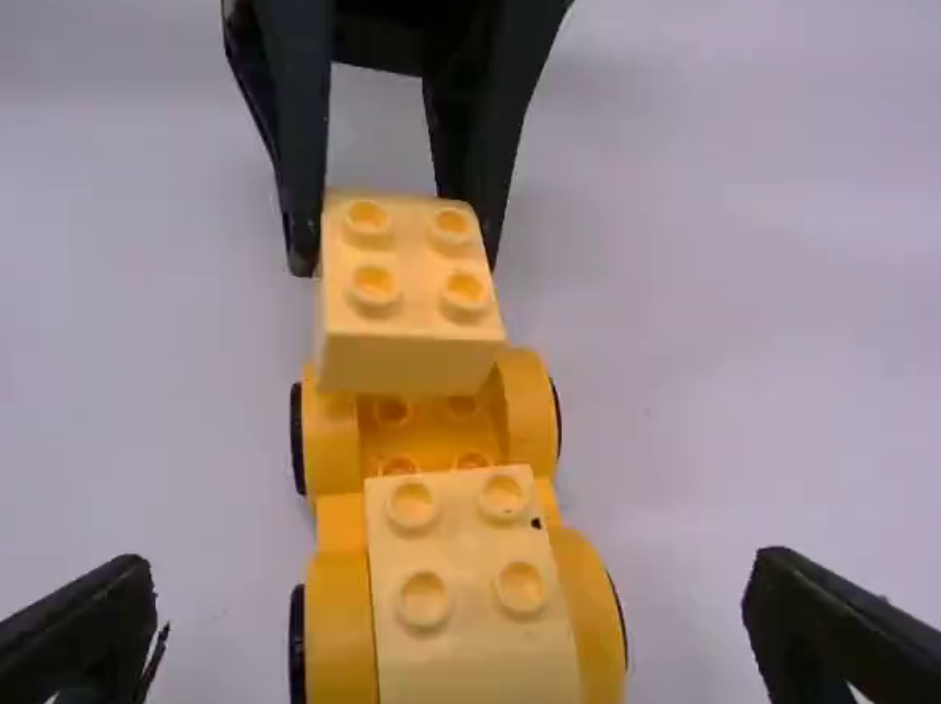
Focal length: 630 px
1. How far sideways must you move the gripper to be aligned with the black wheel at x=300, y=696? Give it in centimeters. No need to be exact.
Left 3 centimeters.
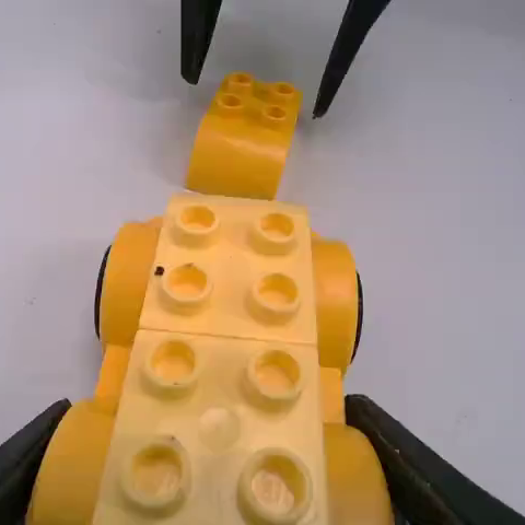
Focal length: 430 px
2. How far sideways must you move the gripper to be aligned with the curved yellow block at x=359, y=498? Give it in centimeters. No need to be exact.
Right 2 centimeters.
